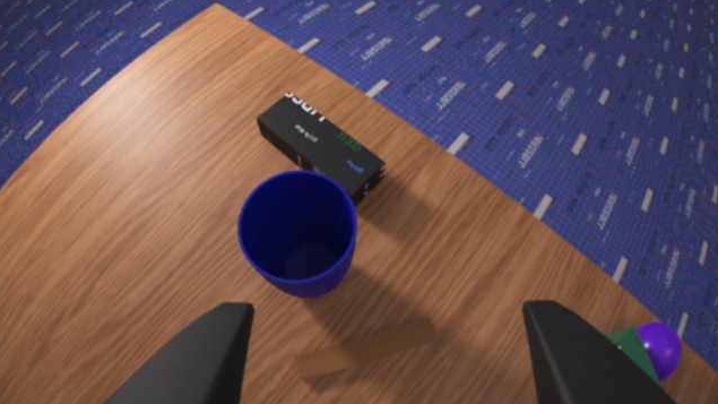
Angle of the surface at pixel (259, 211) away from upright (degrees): 2
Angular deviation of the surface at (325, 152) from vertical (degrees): 90
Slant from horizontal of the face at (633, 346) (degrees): 0
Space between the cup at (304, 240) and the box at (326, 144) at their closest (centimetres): 3.3
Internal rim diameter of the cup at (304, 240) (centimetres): 6.8
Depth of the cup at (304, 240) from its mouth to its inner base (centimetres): 9.8
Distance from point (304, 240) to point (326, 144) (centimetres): 8.5
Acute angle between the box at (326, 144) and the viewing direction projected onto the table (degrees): 51
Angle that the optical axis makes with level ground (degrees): 65
